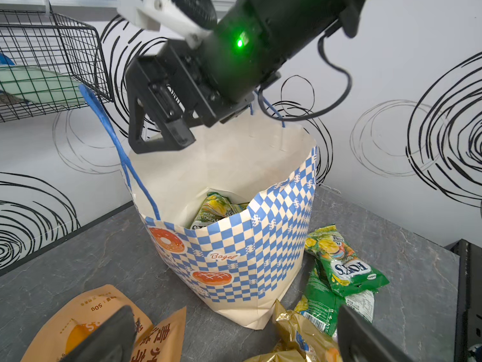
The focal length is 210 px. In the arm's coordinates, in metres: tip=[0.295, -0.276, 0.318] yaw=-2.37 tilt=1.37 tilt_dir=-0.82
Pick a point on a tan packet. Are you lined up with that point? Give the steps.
Tan packet: at (81, 316)
Where the gripper would land, going straight down: below the picture
Gap right in the picture: about -0.216 m
Gap up in the picture: about 0.108 m
Picture right, in the arm's axes = (cos(yaw), sin(yaw)) = (cos(-2.37), sin(-2.37)) = (-0.717, -0.697)
Picture up, in the arm's axes = (-sin(yaw), cos(yaw)) = (0.697, -0.717)
Move = gap right * picture right + gap up * picture up = -0.216 * (-0.717, -0.697) + 0.108 * (0.697, -0.717) = (0.230, 0.073) m
New position = tip + move = (0.295, -0.276) + (0.230, 0.073) = (0.525, -0.203) m
Distance to move = sqrt(0.230^2 + 0.073^2) = 0.241 m
Lined up (within 0.02 m)? 0.241 >= 0.02, so no
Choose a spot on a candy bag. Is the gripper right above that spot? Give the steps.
Candy bag: at (351, 277)
Where the gripper would land, going straight down: below the picture
Gap right in the picture: about 0.238 m
Gap up in the picture: about 0.181 m
Picture right, in the arm's axes = (cos(yaw), sin(yaw)) = (cos(-2.37), sin(-2.37)) = (-0.717, -0.697)
Picture up, in the arm's axes = (-sin(yaw), cos(yaw)) = (0.697, -0.717)
Move = gap right * picture right + gap up * picture up = 0.238 * (-0.717, -0.697) + 0.181 * (0.697, -0.717) = (-0.044, -0.296) m
New position = tip + move = (0.295, -0.276) + (-0.044, -0.296) = (0.251, -0.572) m
Distance to move = sqrt((-0.044)^2 + (-0.296)^2) = 0.299 m
Lined up (within 0.02 m)? 0.299 >= 0.02, so no
